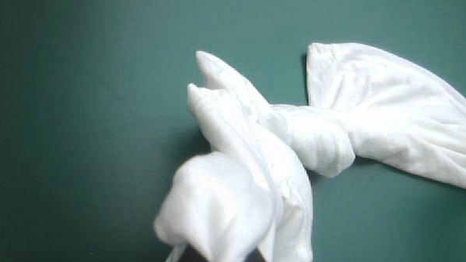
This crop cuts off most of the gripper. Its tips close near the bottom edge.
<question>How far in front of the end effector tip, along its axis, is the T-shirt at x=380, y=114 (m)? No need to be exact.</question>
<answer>0.30 meters</answer>
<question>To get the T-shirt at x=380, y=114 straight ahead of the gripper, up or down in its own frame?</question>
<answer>Down</answer>
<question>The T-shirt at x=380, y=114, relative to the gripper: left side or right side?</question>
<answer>Right</answer>
